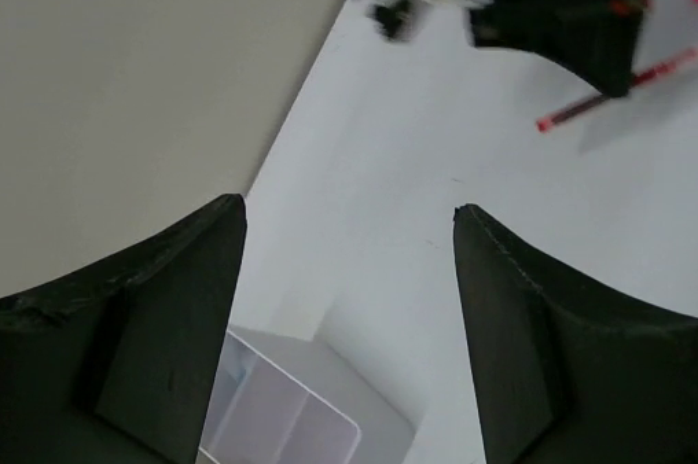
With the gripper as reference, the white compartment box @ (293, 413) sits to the left.
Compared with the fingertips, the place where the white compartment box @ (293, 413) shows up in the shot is lower.
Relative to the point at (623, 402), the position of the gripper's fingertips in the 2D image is higher.
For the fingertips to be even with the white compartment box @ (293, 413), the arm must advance 44 millimetres.
